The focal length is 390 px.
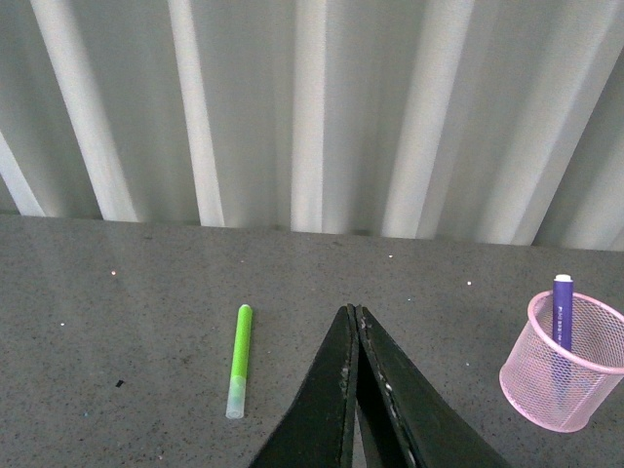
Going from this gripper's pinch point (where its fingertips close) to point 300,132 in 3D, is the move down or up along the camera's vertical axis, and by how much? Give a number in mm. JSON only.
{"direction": "up", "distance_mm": 167}

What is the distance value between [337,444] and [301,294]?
43.8cm

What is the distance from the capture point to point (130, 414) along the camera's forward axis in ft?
1.14

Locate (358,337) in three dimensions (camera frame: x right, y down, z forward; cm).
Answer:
(1.0, 2.1, 8.3)

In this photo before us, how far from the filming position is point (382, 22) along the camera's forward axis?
0.46 m

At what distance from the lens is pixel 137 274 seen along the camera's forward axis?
51.4 cm

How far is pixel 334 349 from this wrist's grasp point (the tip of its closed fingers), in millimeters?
23

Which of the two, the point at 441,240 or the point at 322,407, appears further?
the point at 441,240

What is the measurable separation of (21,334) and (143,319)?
0.412 feet

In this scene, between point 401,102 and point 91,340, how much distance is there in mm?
473

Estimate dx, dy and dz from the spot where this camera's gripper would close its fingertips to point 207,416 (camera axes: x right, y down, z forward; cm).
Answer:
(-10.3, 13.8, 24.8)

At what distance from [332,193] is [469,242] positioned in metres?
0.24

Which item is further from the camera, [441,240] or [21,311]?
[441,240]

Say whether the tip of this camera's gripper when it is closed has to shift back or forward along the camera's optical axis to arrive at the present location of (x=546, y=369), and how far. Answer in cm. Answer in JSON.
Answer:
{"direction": "forward", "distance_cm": 22.6}

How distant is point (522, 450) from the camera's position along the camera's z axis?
336 millimetres

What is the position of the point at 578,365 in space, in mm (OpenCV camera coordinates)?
(210, 99, 303)

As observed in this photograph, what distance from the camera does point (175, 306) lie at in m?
0.47

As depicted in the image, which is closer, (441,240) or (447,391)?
(447,391)

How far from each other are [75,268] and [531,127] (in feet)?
2.10

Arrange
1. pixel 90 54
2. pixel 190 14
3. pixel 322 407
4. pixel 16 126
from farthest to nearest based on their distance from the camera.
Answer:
pixel 16 126, pixel 90 54, pixel 190 14, pixel 322 407

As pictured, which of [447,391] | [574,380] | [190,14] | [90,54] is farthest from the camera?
[90,54]

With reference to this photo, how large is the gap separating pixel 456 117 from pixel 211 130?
1.046 ft

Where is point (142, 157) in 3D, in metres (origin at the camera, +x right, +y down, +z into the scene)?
(-0.253, -0.123, 0.580)

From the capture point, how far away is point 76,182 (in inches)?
24.57

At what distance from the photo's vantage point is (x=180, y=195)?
0.64 meters

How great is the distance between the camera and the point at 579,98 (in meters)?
0.47

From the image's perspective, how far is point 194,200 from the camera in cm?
63.2
